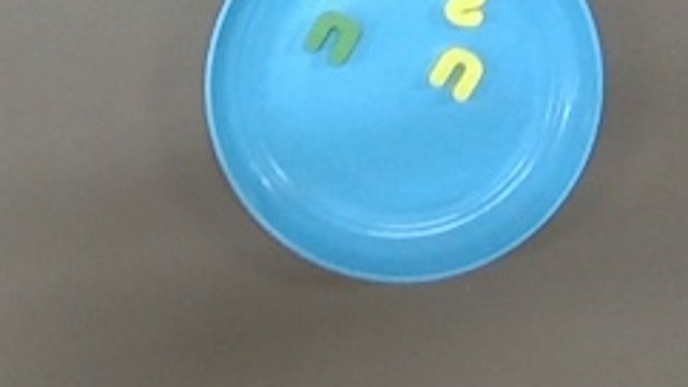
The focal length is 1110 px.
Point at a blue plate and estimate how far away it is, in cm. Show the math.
Pixel: (405, 61)
Edge pixels: (206, 85), (604, 85)
Size in pixels = 604 - 206 = 398 px
Actual size: about 19.9 cm
Depth = focal length * actual size / size in pixels = 1110 * 19.9 / 398 = 55.5 cm
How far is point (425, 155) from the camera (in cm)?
57.0
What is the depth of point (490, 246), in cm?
56.2
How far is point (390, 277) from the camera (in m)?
0.561
